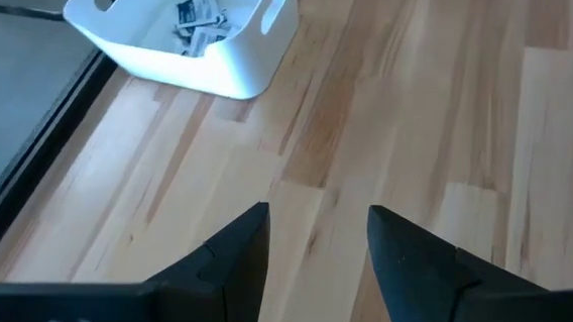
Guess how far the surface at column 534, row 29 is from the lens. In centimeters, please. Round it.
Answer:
29 centimeters
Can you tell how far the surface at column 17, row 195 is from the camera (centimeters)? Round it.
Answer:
31 centimeters
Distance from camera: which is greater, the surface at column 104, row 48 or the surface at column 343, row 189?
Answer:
The surface at column 104, row 48
